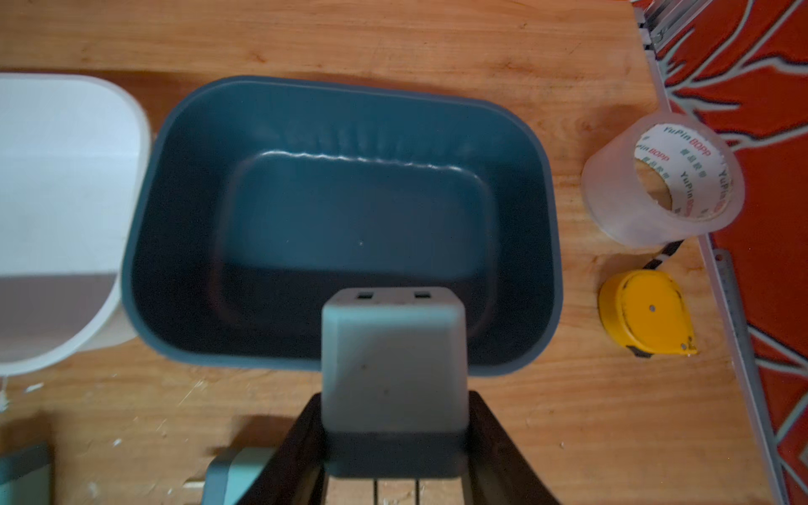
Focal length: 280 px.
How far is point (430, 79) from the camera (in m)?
0.274
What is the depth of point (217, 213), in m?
0.215
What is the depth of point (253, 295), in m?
0.212
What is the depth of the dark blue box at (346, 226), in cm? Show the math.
Actual size: about 24.6 cm
Edge pixels: (133, 217), (557, 235)
Size in the image = sqrt((557 - 133)^2 + (235 - 217)^2) = 424 px
Distance = focal length * actual size / size in the image = 280 * 24.6 / 424 = 16.2 cm
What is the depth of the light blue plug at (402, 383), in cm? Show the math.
Actual size: about 3.9 cm
Edge pixels: (322, 383), (466, 383)
Size in the image = 466 - 322 = 144 px
Distance = focal length * actual size / size in the image = 280 * 3.9 / 144 = 7.6 cm
